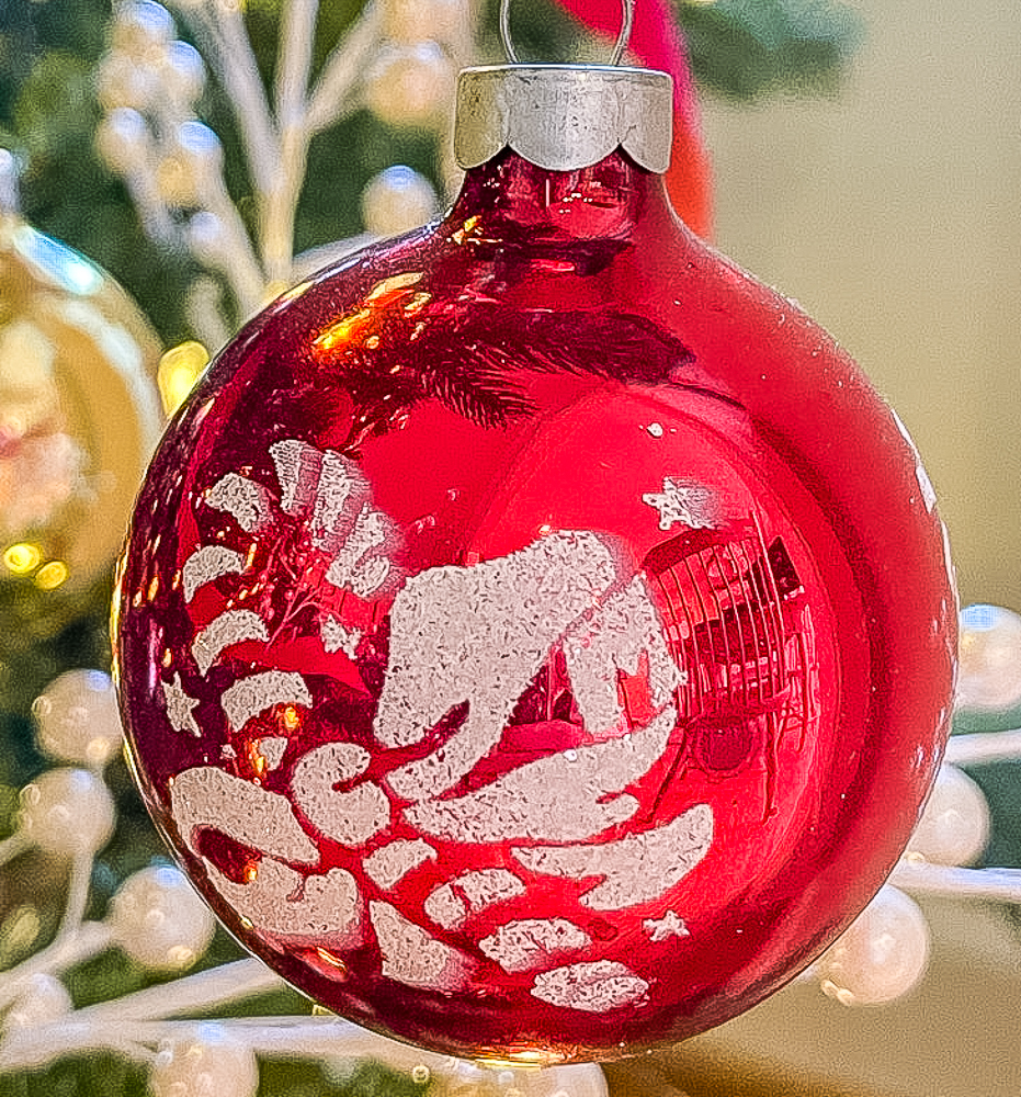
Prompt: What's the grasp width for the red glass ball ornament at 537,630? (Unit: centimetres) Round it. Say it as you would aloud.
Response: six centimetres

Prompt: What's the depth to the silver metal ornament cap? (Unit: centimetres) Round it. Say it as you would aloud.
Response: eighteen centimetres

